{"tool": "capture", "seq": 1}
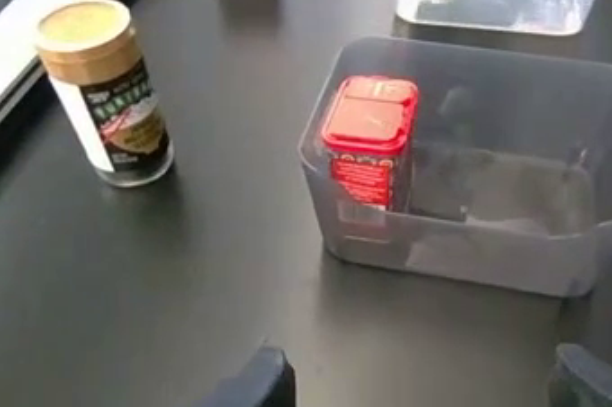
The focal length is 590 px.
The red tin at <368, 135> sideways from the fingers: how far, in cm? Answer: 1.0 cm left
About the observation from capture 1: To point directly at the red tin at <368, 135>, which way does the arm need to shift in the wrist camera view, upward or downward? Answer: Up
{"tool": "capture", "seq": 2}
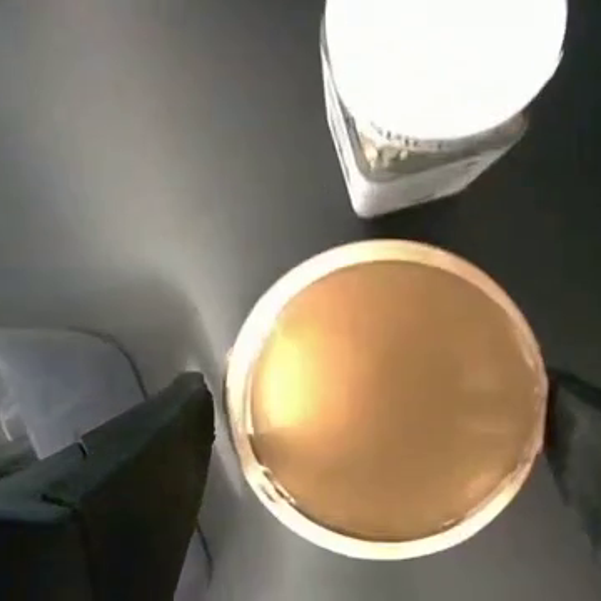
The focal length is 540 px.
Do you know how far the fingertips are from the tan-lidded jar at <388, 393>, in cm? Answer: ~1.2 cm
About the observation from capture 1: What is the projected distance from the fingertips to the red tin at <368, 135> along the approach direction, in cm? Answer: ~23.6 cm
